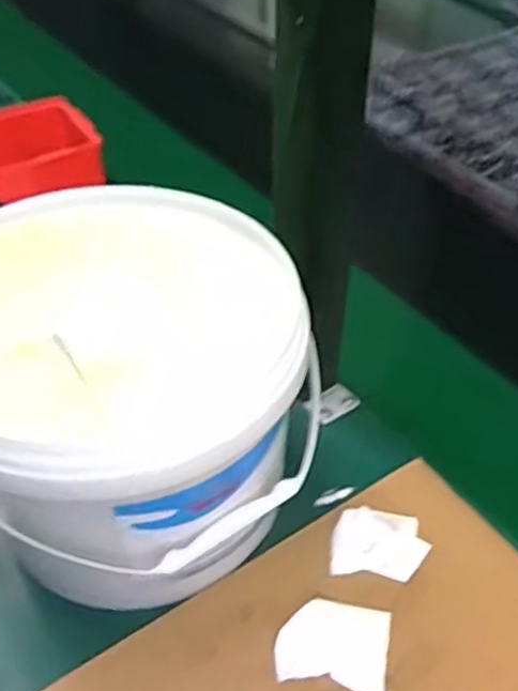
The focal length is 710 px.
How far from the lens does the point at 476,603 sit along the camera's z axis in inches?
18.08

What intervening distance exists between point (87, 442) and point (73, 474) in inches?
0.77

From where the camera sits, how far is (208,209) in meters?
0.483

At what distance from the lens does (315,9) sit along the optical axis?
411 millimetres

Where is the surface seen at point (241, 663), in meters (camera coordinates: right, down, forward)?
(-0.011, 0.205, 0.439)

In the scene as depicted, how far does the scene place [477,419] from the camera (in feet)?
2.084

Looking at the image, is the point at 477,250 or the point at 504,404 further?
the point at 477,250

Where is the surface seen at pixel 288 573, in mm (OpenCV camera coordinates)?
(21, 160, 482)

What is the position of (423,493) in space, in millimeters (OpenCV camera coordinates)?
(127, 116, 532)

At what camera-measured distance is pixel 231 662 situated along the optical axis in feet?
1.441

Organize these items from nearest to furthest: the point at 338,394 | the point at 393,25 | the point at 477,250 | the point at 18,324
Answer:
the point at 18,324
the point at 338,394
the point at 477,250
the point at 393,25

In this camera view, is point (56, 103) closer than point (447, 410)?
No

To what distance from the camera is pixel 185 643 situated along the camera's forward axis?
44.9cm

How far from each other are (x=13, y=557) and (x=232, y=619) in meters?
0.161

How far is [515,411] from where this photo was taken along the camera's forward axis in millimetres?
632

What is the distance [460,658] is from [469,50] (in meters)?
1.008

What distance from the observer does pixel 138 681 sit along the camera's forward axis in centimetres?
43.4

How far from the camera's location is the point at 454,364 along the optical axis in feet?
2.088

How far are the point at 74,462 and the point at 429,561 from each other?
0.261m

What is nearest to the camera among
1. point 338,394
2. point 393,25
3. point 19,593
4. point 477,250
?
point 19,593

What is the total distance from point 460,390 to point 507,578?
0.203 metres

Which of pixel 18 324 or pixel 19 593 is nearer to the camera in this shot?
pixel 18 324

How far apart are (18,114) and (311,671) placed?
2.314ft
